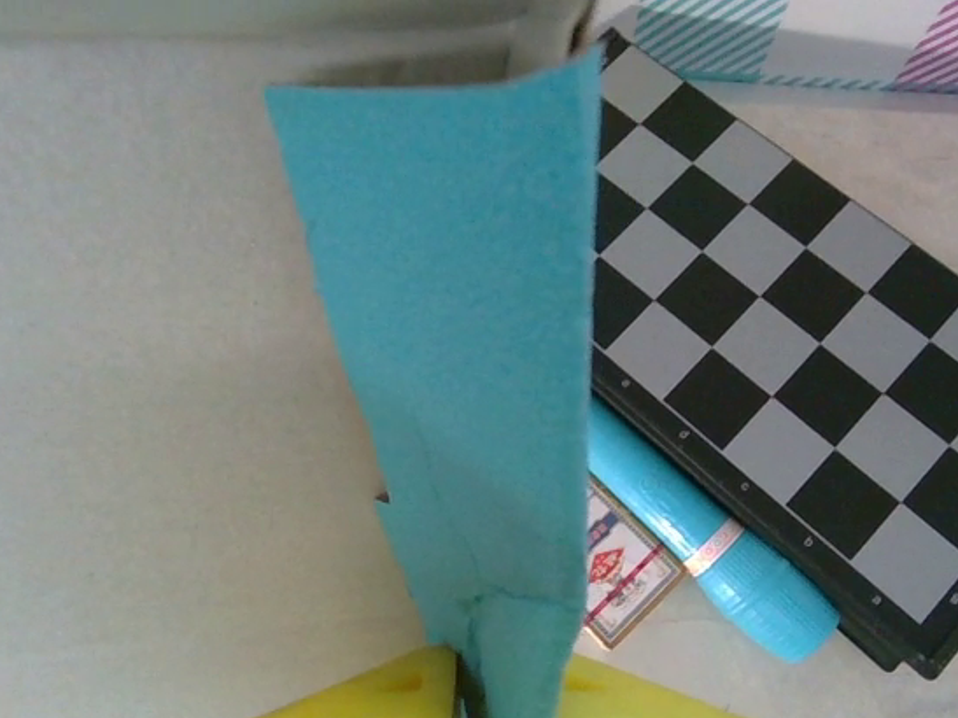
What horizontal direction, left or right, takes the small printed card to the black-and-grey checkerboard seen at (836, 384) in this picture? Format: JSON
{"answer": "right"}
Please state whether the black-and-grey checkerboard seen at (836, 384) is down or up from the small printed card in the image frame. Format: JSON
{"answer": "up"}
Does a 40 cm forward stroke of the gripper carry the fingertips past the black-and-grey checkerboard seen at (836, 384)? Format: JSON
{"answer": true}
